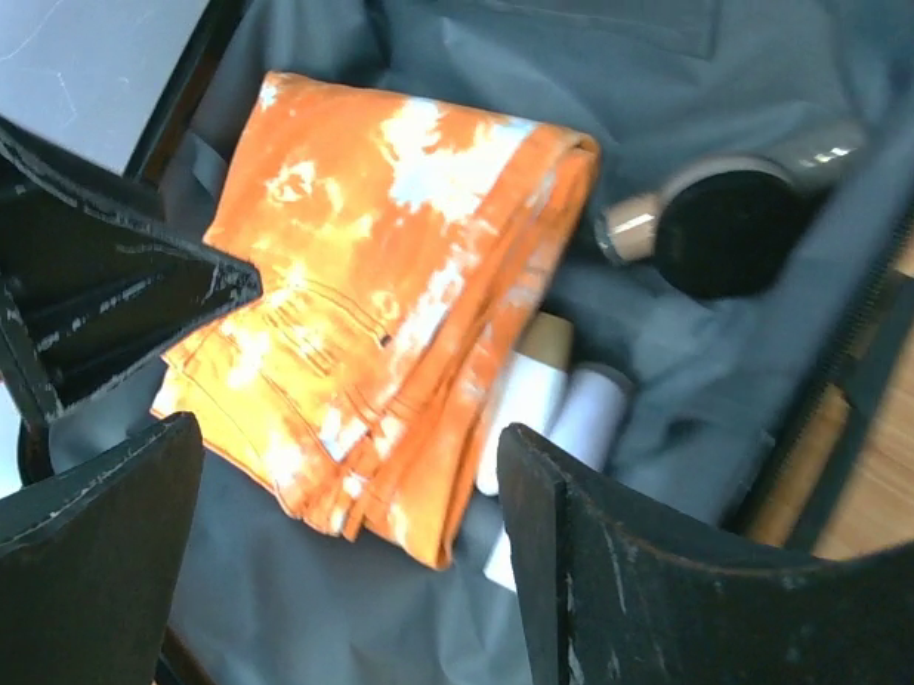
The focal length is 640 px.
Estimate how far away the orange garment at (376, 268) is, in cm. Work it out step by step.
Physical span ≈ 25.2 cm
Edges: (287, 512), (437, 103)
Span in the image = √((437 - 287)² + (512 - 103)²) = 436 px
Depth = focal length × physical span / span in the image = 640 × 25.2 / 436 = 37.0 cm
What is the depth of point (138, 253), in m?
0.184
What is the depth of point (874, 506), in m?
0.268
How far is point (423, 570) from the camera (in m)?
0.349
